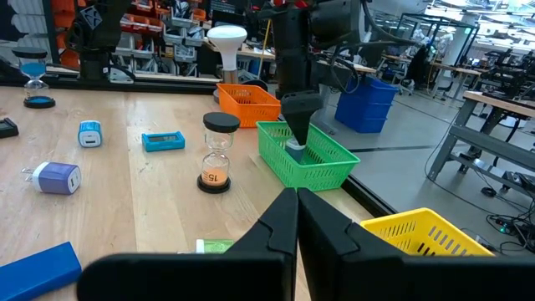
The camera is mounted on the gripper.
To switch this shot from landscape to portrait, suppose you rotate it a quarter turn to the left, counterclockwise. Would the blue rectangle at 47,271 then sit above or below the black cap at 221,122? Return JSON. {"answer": "below"}
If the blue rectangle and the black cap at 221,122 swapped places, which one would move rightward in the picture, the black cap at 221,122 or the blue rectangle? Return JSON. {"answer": "the blue rectangle"}
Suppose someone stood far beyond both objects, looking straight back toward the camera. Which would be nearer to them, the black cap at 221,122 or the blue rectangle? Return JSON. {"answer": "the black cap"}
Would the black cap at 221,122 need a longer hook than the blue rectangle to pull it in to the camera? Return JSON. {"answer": "yes"}
